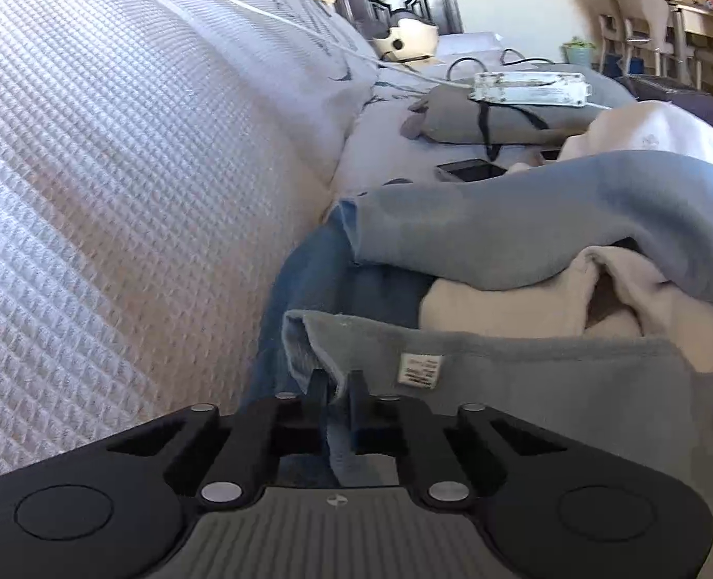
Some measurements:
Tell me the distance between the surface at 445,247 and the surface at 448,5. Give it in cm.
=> 339.2 cm
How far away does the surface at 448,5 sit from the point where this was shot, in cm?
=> 257.6 cm
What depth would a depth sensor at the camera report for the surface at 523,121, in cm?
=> 47.8 cm
